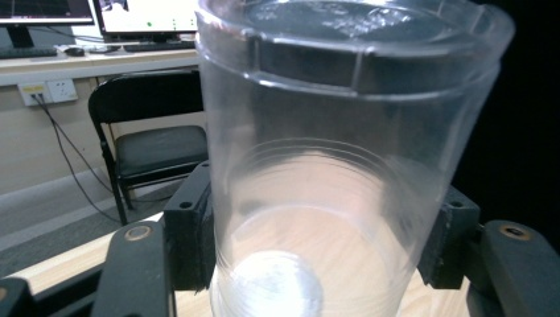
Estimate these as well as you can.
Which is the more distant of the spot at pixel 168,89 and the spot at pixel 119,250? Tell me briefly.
The spot at pixel 168,89, I'd say.
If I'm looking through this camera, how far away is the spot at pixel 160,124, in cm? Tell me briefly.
141 cm, roughly.
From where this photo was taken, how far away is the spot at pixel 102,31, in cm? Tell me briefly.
About 139 cm from the camera.
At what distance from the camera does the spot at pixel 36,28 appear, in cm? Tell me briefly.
136 cm.
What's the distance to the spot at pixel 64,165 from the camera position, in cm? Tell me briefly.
123 cm.
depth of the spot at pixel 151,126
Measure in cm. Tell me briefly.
It's roughly 139 cm from the lens.
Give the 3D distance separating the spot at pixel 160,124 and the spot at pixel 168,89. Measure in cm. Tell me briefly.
The distance is about 54 cm.
